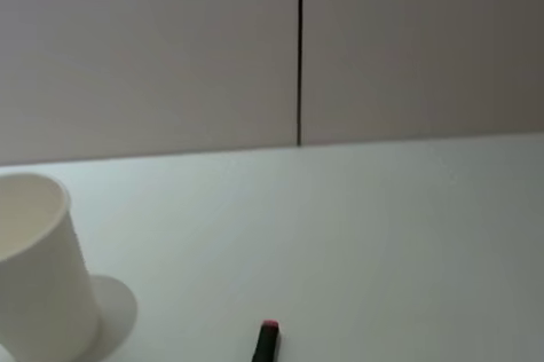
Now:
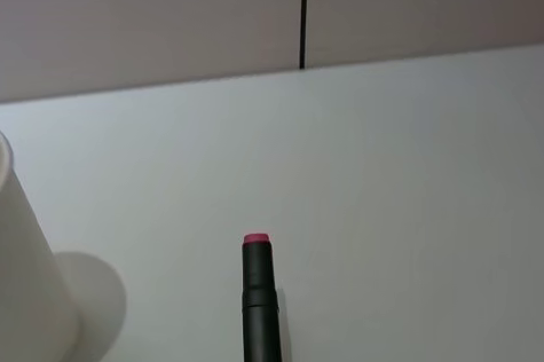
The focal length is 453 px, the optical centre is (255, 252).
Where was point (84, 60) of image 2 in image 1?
[128, 131]
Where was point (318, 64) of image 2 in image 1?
[315, 142]
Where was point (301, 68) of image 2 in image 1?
[299, 144]
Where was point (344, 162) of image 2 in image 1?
[319, 221]
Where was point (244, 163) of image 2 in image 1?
[241, 217]
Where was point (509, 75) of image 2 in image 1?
[467, 159]
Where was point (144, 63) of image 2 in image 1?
[174, 136]
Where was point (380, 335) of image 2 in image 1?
[325, 352]
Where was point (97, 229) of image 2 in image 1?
[122, 259]
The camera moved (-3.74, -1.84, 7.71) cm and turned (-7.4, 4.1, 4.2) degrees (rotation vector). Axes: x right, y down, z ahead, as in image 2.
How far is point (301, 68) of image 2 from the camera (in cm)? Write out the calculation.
Same point in image 1: (299, 144)
Lens distortion: small
Corrected for the turn = (299, 144) rotated by (7.4, -4.1, -4.2) degrees = (257, 79)
Parallax in x = 257 - 301 = -44 px
Pixels from centre = 257 - 255 = 2 px
Depth = (focal length · move right - pixels from centre · move ahead) / parallax = (453 · (-3.74) - 2 · 7.71) / (-44) = (-1694.22 - 15.42) / (-44) = -1709.64 / (-44) = 38.9 cm
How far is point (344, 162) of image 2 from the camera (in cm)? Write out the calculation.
Same point in image 1: (319, 221)
Lens distortion: small
Corrected for the turn = (319, 221) rotated by (7.4, -4.1, -4.2) degrees = (282, 158)
Parallax in x = 282 - 344 = -62 px
Pixels from centre = 282 - 255 = 27 px
Depth = (focal length · move right - pixels from centre · move ahead) / parallax = (453 · (-3.74) - 27 · 7.71) / (-62) = (-1694.22 - 208.17) / (-62) = -1902.39 / (-62) = 30.7 cm
